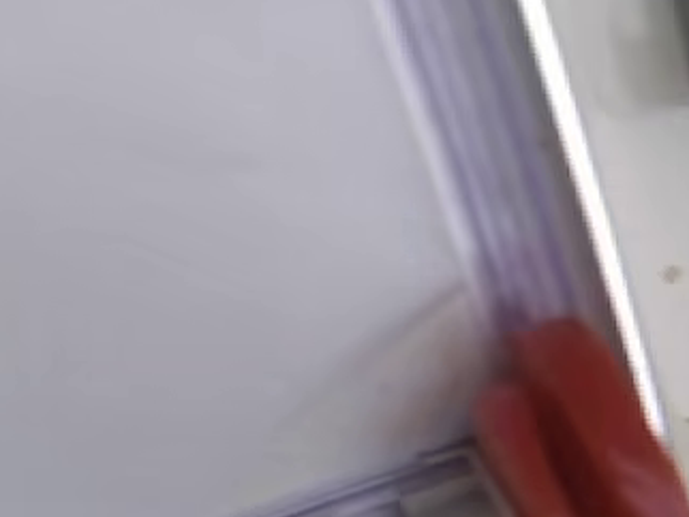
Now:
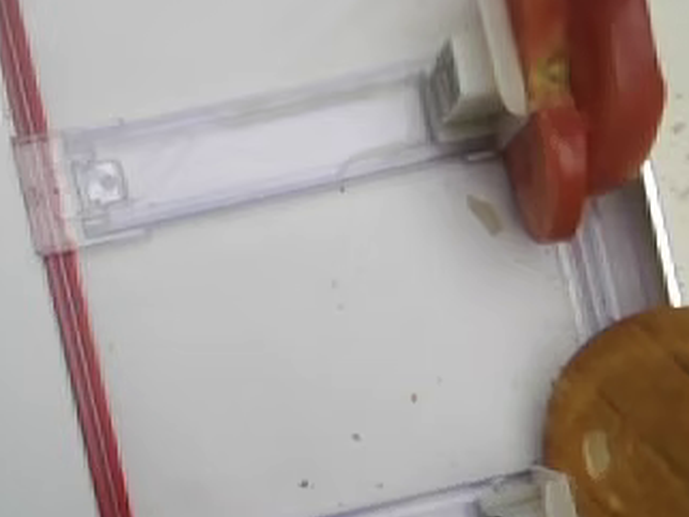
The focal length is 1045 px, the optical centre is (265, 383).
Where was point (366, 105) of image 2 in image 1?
out of view
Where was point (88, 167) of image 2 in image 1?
out of view
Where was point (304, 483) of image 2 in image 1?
out of view
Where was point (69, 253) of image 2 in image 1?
out of view
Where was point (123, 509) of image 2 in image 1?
out of view
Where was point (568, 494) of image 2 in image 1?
out of view
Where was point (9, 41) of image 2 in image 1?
out of view
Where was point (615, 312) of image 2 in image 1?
out of view
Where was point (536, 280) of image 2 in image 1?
out of view
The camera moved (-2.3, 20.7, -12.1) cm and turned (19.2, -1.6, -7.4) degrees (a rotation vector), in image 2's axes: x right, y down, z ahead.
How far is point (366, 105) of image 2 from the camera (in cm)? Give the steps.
In image 1: out of view, so can't triangulate
Depth by eye: about 34.2 cm
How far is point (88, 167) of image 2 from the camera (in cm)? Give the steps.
In image 1: out of view, so can't triangulate
Depth by eye: about 34.2 cm
